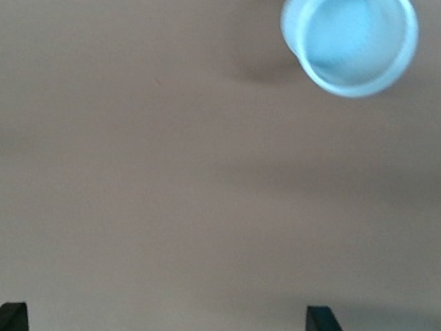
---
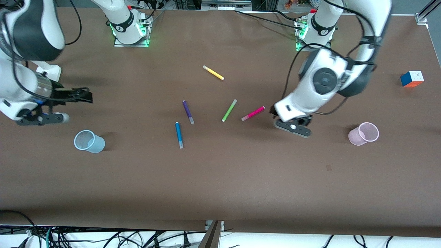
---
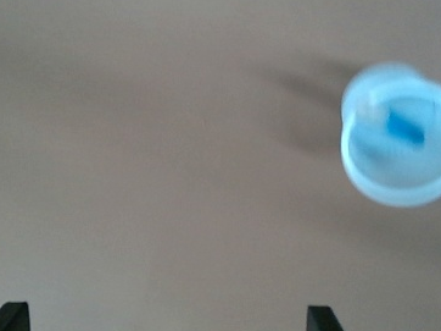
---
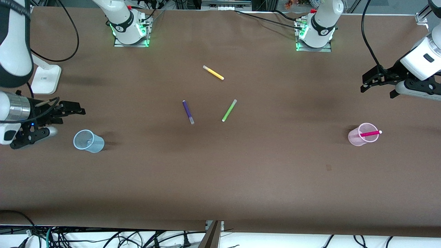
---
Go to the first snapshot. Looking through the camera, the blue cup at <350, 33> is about 44.5 centimetres away.
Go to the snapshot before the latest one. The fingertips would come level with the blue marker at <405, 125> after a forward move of 26.4 centimetres.
